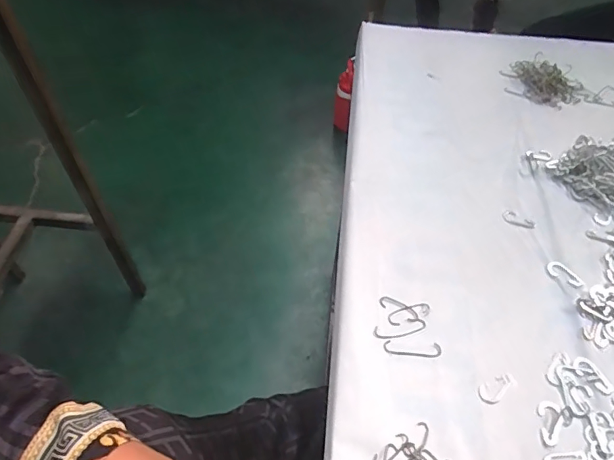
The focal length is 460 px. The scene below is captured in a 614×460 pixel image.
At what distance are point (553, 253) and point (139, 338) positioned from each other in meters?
1.14

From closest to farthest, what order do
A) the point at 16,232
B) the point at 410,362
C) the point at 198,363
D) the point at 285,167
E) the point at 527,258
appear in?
the point at 410,362, the point at 527,258, the point at 16,232, the point at 198,363, the point at 285,167

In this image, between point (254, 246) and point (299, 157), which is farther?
point (299, 157)

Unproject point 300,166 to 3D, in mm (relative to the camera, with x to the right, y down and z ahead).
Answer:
(-24, -246, 1769)

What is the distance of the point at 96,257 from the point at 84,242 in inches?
2.57

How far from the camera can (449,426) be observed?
39.0 centimetres

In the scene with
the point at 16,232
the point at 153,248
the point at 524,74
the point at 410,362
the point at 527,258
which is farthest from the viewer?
the point at 153,248

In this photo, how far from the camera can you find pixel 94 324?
4.370 feet

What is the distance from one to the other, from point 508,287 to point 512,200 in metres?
0.14

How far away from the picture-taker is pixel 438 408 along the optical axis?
1.309 ft

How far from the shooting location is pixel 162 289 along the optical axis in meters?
1.38

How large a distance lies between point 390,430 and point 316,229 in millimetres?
1167

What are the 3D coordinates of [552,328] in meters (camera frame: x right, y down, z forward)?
(0.242, 0.097, 0.449)

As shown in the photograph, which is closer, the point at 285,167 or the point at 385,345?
the point at 385,345

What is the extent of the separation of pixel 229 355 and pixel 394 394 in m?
0.94

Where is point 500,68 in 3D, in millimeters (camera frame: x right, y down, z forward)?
(315, -263, 741)

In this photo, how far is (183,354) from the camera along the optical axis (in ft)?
4.20

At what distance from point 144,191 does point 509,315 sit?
1.33 m

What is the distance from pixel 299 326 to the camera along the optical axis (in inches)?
51.54

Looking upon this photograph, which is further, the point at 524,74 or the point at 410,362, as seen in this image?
the point at 524,74

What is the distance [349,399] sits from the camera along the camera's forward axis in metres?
0.40

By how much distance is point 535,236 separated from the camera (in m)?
0.52

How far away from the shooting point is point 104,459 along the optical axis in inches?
9.90
